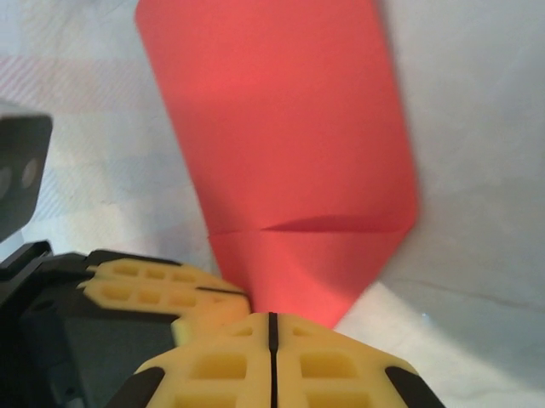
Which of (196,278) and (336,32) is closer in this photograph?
(336,32)

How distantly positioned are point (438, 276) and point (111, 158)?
0.640 feet

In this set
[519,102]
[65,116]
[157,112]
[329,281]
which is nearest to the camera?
[519,102]

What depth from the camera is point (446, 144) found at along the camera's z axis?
0.078 m

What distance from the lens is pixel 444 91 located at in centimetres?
7.6

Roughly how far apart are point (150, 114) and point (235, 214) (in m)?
0.073

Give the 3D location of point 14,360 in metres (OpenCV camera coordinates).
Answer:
(-0.079, 0.049, 0.104)

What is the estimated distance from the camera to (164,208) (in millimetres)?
180

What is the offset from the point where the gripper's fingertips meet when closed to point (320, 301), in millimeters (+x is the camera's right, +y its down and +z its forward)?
(17, -1, 24)

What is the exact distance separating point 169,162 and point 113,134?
0.201 feet

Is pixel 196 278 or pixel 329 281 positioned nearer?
pixel 329 281

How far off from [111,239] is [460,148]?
0.237 meters

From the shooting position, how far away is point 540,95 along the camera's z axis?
2.56 inches

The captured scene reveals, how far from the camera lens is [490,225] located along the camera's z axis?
0.076 metres

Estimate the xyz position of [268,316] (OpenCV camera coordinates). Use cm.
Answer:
(0.0, 2.9, 8.6)

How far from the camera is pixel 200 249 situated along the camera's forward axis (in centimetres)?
16.5

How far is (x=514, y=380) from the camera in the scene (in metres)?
0.081

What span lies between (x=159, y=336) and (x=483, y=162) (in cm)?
10.5

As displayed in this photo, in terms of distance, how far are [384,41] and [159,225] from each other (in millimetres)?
148

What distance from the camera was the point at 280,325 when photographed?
3.18 inches

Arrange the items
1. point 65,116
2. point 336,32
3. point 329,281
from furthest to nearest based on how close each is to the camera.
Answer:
point 65,116, point 329,281, point 336,32

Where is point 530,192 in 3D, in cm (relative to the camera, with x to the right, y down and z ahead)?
(5.5, -0.3, 7.0)

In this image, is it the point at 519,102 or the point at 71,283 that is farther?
the point at 71,283

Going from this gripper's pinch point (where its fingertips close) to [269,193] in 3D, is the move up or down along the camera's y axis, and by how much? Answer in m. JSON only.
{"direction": "up", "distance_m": 0.039}

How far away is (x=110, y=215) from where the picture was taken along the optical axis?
0.236 meters

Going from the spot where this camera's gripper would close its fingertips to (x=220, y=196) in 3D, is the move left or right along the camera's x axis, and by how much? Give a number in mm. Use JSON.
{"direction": "left", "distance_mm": 22}

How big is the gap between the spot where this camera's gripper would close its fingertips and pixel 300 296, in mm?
32
